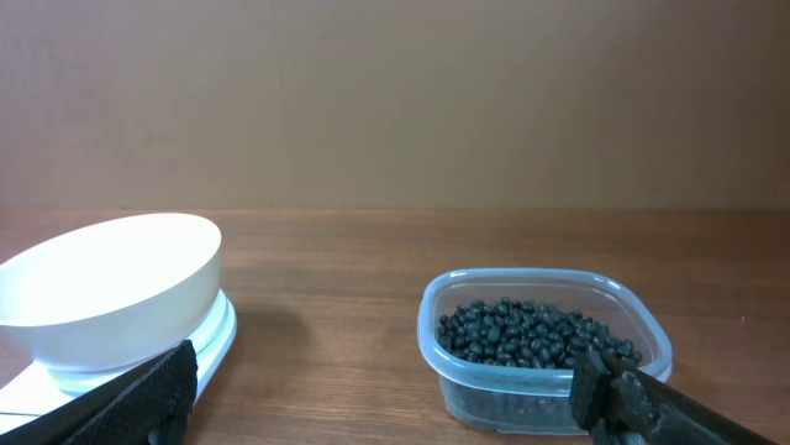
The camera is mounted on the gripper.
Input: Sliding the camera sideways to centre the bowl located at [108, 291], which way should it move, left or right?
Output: left
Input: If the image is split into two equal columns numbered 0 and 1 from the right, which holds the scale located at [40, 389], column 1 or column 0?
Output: column 1
